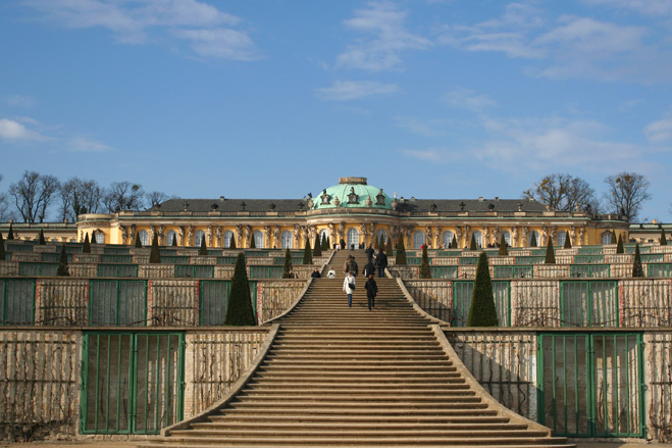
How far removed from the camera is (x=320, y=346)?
19079 mm

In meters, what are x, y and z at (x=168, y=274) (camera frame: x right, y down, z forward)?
(-5.92, 1.77, 31.63)

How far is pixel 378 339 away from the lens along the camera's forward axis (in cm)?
1961

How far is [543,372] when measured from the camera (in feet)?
59.3

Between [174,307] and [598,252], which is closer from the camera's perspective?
[174,307]

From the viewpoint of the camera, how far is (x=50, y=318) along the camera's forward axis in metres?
24.8

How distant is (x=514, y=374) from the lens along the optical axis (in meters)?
18.3

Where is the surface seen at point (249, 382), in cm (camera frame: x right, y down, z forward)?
(-166, 302, 1701)

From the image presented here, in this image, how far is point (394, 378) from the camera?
17.4 m

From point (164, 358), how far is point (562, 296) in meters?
12.1

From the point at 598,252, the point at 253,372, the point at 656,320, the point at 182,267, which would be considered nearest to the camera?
the point at 253,372

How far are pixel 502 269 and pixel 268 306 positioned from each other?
36.9 feet

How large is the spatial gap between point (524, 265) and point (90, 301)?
1635 cm

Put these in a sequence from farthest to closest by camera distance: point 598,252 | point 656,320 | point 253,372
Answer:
point 598,252 → point 656,320 → point 253,372

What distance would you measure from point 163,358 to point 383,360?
450cm

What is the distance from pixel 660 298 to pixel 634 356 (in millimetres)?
7043

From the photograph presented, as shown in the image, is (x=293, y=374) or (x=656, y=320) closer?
(x=293, y=374)

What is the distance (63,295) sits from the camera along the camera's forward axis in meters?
25.0

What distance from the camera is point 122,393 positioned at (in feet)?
58.9

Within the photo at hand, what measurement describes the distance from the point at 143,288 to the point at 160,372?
758 centimetres

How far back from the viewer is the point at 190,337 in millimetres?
18333

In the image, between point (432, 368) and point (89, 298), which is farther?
point (89, 298)

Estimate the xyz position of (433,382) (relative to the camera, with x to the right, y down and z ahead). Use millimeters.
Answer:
(1907, 3080, 17295)
